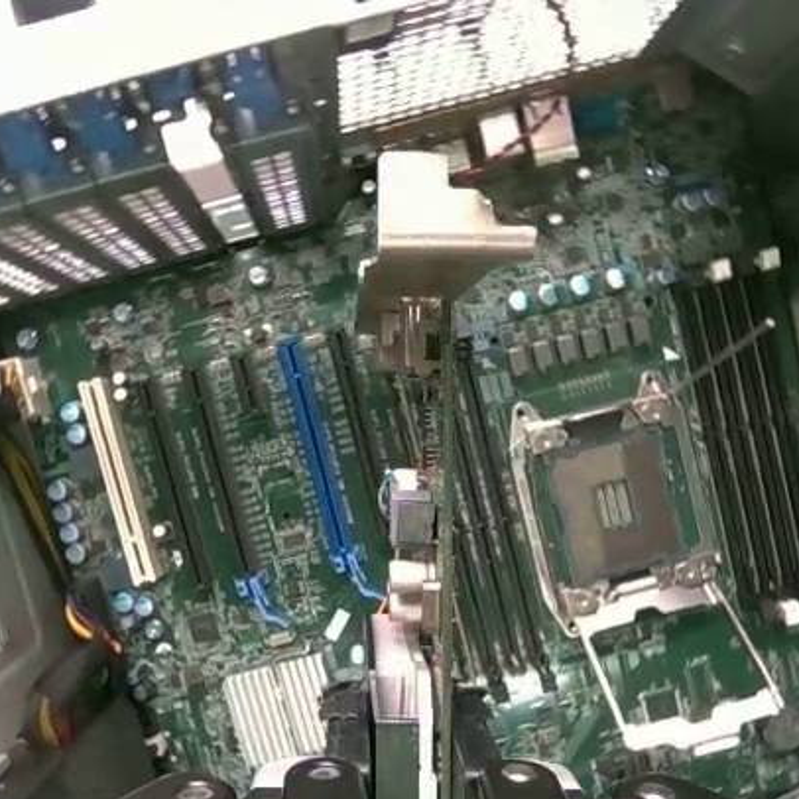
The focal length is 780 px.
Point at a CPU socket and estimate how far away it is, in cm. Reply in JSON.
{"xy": [611, 496], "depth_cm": 32.8}
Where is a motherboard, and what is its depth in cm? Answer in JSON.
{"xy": [223, 433], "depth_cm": 32.5}
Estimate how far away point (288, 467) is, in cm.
32.7
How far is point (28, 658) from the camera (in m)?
0.29
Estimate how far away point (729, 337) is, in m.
0.32
